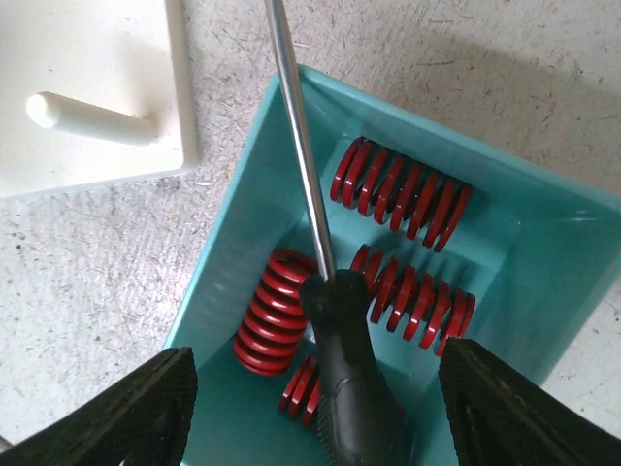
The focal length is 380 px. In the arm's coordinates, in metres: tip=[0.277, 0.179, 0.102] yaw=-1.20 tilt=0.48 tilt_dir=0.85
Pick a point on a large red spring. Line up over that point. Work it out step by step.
Large red spring: at (414, 300)
Where the gripper would land: (331, 330)
Offset right in the image ~ 0.027 m
Offset up in the image ~ 0.002 m
Image right, in the arm's axes = (cos(yaw), sin(yaw)) = (cos(-1.20), sin(-1.20)) = (0.362, -0.932)
Image up, in the arm's axes = (-sin(yaw), cos(yaw)) = (0.932, 0.362)
Move = offset right * image right + offset up * image up = 0.027 * (0.362, -0.932) + 0.002 * (0.932, 0.362) = (0.012, -0.024) m
Target = tip + move = (0.277, 0.179) + (0.012, -0.024) = (0.289, 0.155) m
Length of the move = sqrt(0.012**2 + (-0.024)**2) = 0.027 m
Lined up already (within 0.02 m)? 0.027 >= 0.02, so no
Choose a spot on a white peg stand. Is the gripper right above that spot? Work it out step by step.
White peg stand: at (109, 58)
Where the gripper would land: (331, 330)
Offset right in the image ~ -0.131 m
Offset up in the image ~ 0.122 m
Image right, in the arm's axes = (cos(yaw), sin(yaw)) = (cos(-1.20), sin(-1.20)) = (0.362, -0.932)
Image up, in the arm's axes = (-sin(yaw), cos(yaw)) = (0.932, 0.362)
Move = offset right * image right + offset up * image up = -0.131 * (0.362, -0.932) + 0.122 * (0.932, 0.362) = (0.066, 0.166) m
Target = tip + move = (0.277, 0.179) + (0.066, 0.166) = (0.343, 0.345) m
Length of the move = sqrt(0.066**2 + 0.166**2) = 0.179 m
Lined up (within 0.02 m)? 0.179 >= 0.02, so no
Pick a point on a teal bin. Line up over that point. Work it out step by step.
Teal bin: at (534, 247)
Where the gripper would land: (331, 330)
Offset right in the image ~ 0.070 m
Offset up in the image ~ 0.024 m
Image right, in the arm's axes = (cos(yaw), sin(yaw)) = (cos(-1.20), sin(-1.20)) = (0.362, -0.932)
Image up, in the arm's axes = (-sin(yaw), cos(yaw)) = (0.932, 0.362)
Move = offset right * image right + offset up * image up = 0.070 * (0.362, -0.932) + 0.024 * (0.932, 0.362) = (0.048, -0.057) m
Target = tip + move = (0.277, 0.179) + (0.048, -0.057) = (0.325, 0.122) m
Length of the move = sqrt(0.048**2 + (-0.057)**2) = 0.075 m
Lined up already (within 0.02 m)? 0.075 >= 0.02, so no
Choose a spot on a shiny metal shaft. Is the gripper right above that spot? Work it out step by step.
Shiny metal shaft: at (281, 36)
Where the gripper would land: (331, 330)
Offset right in the image ~ -0.012 m
Offset up in the image ~ 0.088 m
Image right, in the arm's axes = (cos(yaw), sin(yaw)) = (cos(-1.20), sin(-1.20)) = (0.362, -0.932)
Image up, in the arm's axes = (-sin(yaw), cos(yaw)) = (0.932, 0.362)
Move = offset right * image right + offset up * image up = -0.012 * (0.362, -0.932) + 0.088 * (0.932, 0.362) = (0.078, 0.043) m
Target = tip + move = (0.277, 0.179) + (0.078, 0.043) = (0.355, 0.222) m
Length of the move = sqrt(0.078**2 + 0.043**2) = 0.089 m
Lined up (within 0.02 m)? 0.089 >= 0.02, so no
